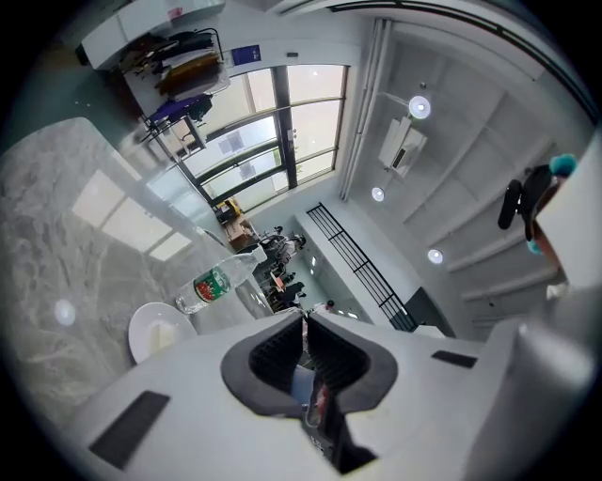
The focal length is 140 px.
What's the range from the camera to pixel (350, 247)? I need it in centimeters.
568.4 centimeters.

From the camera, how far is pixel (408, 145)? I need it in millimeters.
2981 millimeters.

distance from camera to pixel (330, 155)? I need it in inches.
197.3 inches.

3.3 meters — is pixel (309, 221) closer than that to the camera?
No.

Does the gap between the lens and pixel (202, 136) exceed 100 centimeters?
Yes.

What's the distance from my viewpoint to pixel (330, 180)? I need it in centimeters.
559.1 centimeters.

